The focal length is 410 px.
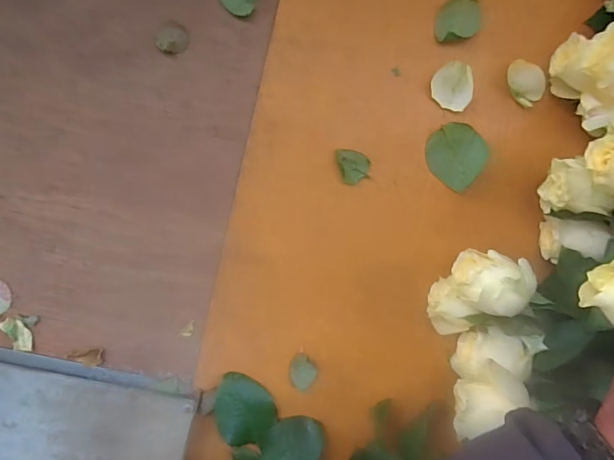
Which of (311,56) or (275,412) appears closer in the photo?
(311,56)

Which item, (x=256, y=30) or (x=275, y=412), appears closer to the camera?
(x=256, y=30)

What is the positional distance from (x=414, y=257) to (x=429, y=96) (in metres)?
0.130

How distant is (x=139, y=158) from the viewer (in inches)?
12.79

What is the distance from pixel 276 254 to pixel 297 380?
10.8cm

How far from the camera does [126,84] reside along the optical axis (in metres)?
0.320

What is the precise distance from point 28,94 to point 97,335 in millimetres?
198

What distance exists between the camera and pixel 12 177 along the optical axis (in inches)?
12.82

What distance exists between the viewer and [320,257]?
0.343 m

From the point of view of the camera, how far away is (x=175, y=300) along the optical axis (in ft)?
1.125

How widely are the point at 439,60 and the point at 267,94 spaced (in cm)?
13.7

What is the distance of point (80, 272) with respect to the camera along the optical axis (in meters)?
0.331

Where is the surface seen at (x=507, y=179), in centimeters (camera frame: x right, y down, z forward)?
(16.3, -4.1, 33.7)

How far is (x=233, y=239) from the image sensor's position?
13.23 inches

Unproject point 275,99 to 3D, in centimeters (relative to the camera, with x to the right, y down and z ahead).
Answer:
(-2.5, -10.2, 32.2)

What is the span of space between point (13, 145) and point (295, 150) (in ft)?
0.722

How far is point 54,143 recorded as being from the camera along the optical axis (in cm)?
32.4

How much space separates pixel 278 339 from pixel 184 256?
105 mm

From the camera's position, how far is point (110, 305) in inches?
13.38

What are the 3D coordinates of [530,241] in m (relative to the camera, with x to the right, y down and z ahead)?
(0.187, 0.010, 0.345)
